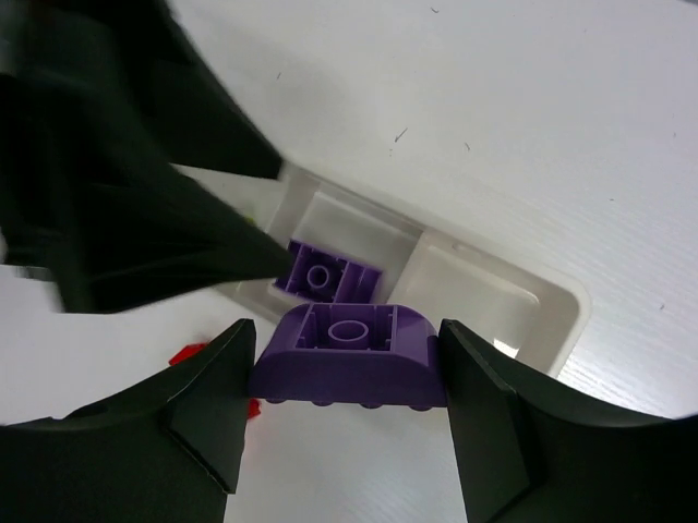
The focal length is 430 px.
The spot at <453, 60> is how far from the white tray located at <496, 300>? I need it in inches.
About 6.3 inches
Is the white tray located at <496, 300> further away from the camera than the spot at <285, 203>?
No
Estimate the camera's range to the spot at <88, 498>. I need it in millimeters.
About 56 millimeters
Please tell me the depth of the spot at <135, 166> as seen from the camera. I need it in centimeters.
About 11.8 centimeters
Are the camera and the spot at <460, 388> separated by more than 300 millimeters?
No
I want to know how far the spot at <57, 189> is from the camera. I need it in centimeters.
About 11.5 centimeters
